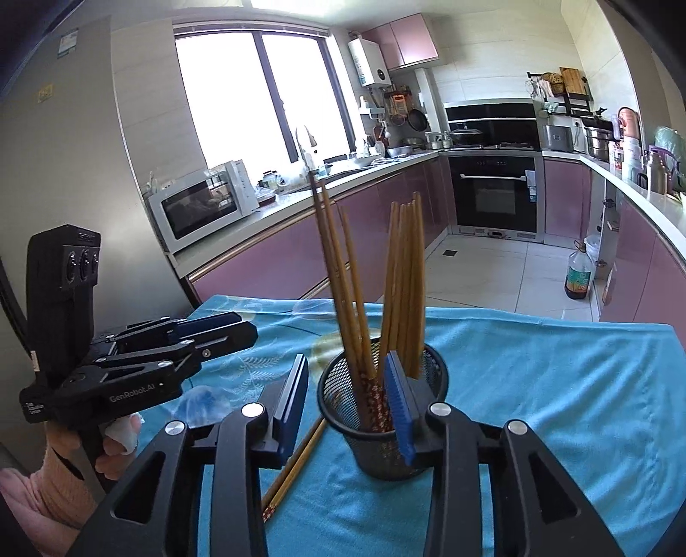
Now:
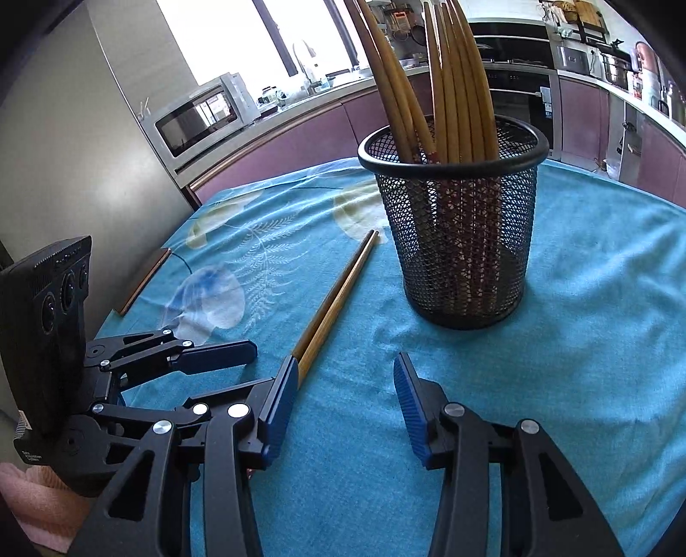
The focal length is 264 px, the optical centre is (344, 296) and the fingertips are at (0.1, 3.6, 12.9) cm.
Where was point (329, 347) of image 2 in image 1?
[300, 481]
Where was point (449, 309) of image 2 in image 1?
[378, 469]
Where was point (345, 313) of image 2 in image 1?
[311, 460]
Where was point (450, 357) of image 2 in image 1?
[374, 498]
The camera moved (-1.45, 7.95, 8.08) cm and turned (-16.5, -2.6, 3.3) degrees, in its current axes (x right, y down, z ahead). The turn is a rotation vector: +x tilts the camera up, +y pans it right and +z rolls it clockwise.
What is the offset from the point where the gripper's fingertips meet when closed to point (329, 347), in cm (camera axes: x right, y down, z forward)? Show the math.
Match in image 1: (300, 481)
Lens distortion: too large to triangulate
Depth by eye ≈ 16.3 cm
Right of the camera = (x - centre x) · depth / focal length = (329 - 344) · 16.3 / 264 = -0.9 cm
Down from the camera = (y - centre y) · depth / focal length = (347 - 296) · 16.3 / 264 = 3.1 cm
From the fingertips = (right, down, depth) - fingertips = (-0.9, 3.1, 16.3) - (0.1, 3.6, 12.9) = (-1.0, -0.5, 3.4) cm
Between the fingers? no
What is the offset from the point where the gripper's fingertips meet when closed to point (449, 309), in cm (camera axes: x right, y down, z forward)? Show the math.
Match in image 1: (378, 469)
Lens distortion: too large to triangulate
Depth by eye ≈ 13.7 cm
Right of the camera ≈ 5.8 cm
Down from the camera ≈ 0.7 cm
From the fingertips = (right, down, depth) - fingertips = (5.8, 0.7, 13.7) - (0.1, 3.6, 12.9) = (5.7, -2.9, 0.8) cm
Between the fingers? no
